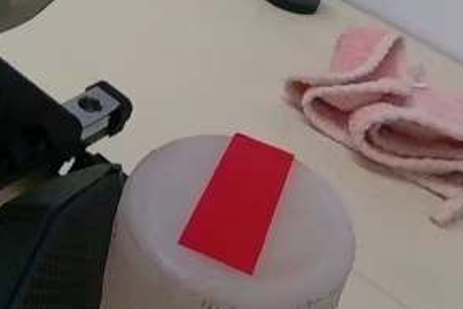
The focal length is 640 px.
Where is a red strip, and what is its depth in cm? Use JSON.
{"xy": [227, 227], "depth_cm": 9.8}
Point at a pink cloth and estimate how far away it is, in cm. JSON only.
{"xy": [442, 139], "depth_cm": 46.1}
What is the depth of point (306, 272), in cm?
9.7
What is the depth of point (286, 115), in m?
0.484
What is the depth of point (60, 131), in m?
0.144
